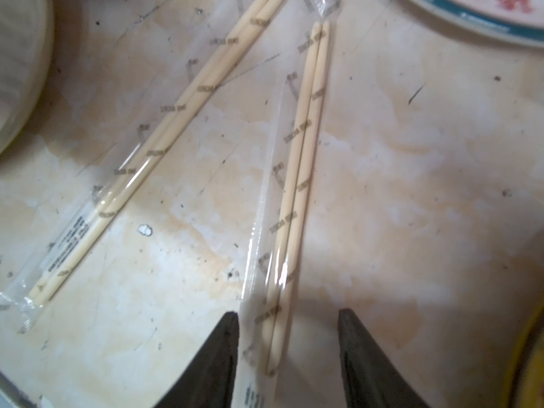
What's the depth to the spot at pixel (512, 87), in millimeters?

90 mm

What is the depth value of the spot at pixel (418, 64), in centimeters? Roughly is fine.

10 cm

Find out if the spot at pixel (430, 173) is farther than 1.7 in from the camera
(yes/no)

Yes

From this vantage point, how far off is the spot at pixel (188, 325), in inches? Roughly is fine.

4 in

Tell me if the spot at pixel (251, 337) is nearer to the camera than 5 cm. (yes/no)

No

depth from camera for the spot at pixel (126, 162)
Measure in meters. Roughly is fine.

0.12 m

